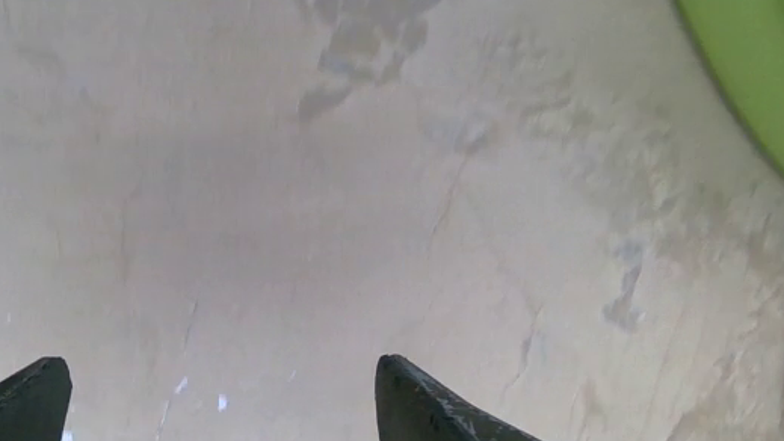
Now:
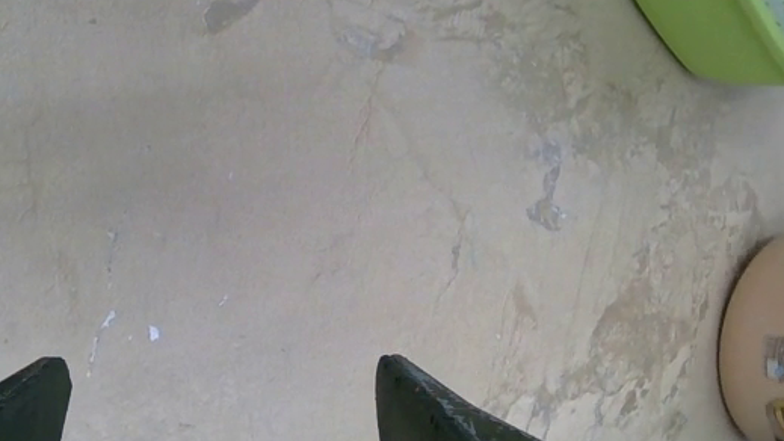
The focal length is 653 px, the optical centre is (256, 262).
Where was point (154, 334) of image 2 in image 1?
[222, 404]
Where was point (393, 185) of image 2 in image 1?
[467, 275]
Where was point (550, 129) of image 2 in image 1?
[633, 228]
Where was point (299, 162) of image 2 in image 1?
[376, 247]
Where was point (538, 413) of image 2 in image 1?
out of view
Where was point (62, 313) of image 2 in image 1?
[139, 376]
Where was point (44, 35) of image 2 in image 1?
[150, 118]
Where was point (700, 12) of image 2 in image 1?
out of view
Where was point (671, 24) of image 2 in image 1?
[769, 130]
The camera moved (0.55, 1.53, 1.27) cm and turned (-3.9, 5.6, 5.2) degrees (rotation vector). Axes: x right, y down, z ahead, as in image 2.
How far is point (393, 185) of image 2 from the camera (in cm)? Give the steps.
Same point in image 1: (467, 275)
Lens distortion: small
Without the rotation = (467, 275) rotated by (3.9, -5.6, -5.2) degrees = (397, 215)
Disparity in y = 215 - 185 = 30 px
Pixels from centre = 215 - 262 = -47 px
Depth = (focal length × move down - pixels from centre × move ahead) / disparity = (653 × 1.53 - (-47) × 1.27) / 30 = (999.09 - (-59.69)) / 30 = 1058.78 / 30 = 35.3 cm
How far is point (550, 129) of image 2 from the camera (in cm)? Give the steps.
Same point in image 1: (633, 228)
Lens distortion: small
Without the rotation = (633, 228) rotated by (3.9, -5.6, -5.2) degrees = (548, 156)
Disparity in y = 156 - 129 = 27 px
Pixels from centre = 156 - 262 = -106 px
Depth = (focal length × move down - pixels from centre × move ahead) / disparity = (653 × 1.53 - (-106) × 1.27) / 27 = (999.09 - (-134.62)) / 27 = 1133.71 / 27 = 42.0 cm
